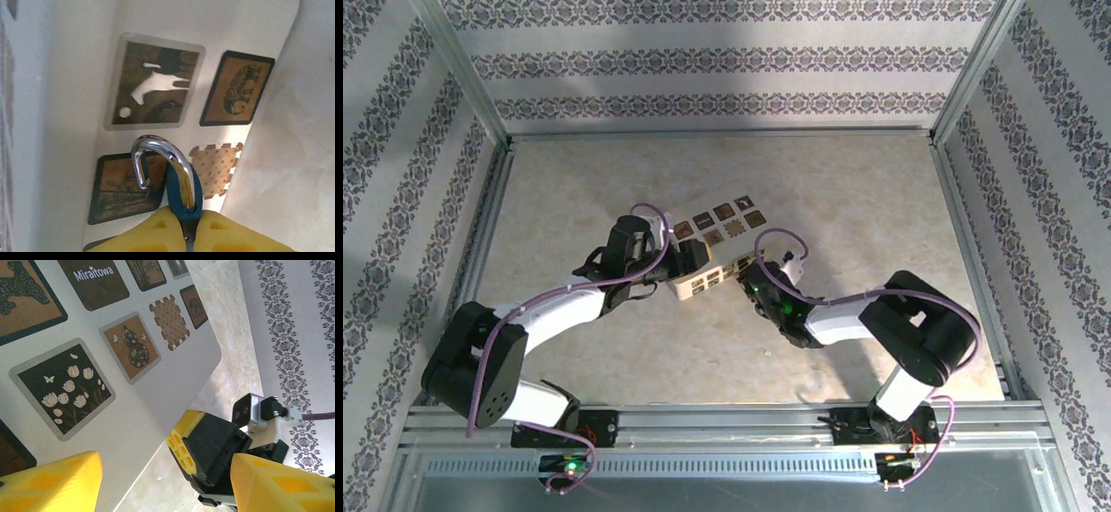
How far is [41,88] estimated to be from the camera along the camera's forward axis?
0.063 meters

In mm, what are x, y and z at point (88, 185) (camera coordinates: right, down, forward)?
(-23, 17, 82)

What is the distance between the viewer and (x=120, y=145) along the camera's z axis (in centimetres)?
8.1

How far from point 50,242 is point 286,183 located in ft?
0.277

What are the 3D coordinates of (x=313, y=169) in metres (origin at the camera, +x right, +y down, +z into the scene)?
(0.052, 0.015, 0.096)

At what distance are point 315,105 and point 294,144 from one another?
17mm

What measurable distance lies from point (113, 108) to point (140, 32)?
0.79 inches

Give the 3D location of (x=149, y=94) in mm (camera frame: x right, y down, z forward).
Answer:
(-5, -9, 77)

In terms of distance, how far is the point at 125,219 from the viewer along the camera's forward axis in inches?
3.93

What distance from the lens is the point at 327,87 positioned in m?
0.091

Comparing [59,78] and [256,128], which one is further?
[256,128]

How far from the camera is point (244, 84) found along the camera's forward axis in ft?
0.325

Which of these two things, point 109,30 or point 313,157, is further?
point 313,157

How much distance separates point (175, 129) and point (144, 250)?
0.037 m

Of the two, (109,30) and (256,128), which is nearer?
(109,30)

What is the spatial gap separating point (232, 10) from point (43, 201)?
0.244 ft

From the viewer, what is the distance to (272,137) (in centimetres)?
11.1

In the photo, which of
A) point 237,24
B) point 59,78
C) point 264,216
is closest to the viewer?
point 59,78

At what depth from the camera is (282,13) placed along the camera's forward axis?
92mm

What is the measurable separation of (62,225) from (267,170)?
0.257 ft

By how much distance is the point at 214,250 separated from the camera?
0.229 feet

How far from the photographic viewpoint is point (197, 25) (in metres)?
0.074

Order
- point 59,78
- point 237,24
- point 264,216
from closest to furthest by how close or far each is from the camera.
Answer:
point 59,78 < point 237,24 < point 264,216
